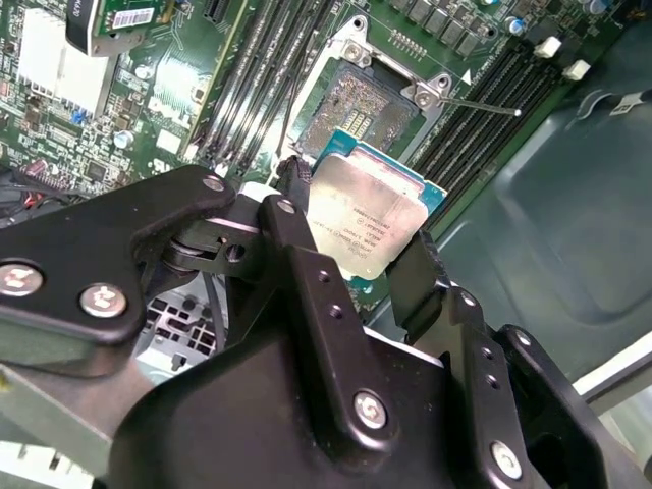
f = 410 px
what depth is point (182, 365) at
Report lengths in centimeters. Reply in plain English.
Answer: That's 24.7 cm.
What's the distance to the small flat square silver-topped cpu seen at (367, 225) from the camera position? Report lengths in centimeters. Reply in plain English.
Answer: The small flat square silver-topped cpu seen at (367, 225) sits about 14.9 cm away.
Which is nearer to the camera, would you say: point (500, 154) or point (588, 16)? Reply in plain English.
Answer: That would be point (588, 16).
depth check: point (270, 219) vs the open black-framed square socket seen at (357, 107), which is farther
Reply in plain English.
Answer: My answer is the open black-framed square socket seen at (357, 107).
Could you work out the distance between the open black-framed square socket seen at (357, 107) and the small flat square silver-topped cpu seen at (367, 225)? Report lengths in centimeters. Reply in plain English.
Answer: About 11.1 cm apart.
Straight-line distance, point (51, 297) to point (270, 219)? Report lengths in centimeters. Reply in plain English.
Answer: I'd say 5.6 cm.
